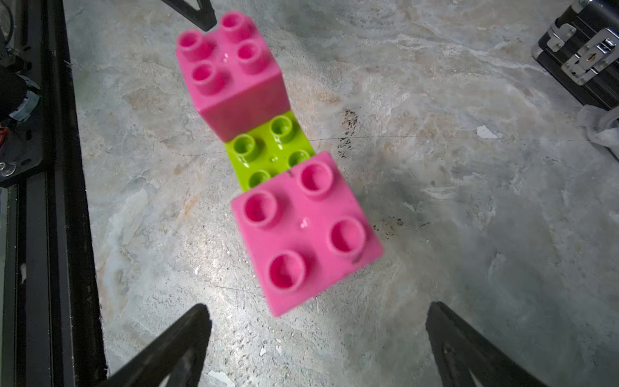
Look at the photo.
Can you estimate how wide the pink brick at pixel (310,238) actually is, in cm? About 3.1 cm.
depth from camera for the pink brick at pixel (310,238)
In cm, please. About 5.7 cm.
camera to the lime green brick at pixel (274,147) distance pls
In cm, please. About 8.7 cm.
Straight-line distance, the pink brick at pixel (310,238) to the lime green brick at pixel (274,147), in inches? About 1.7 in.
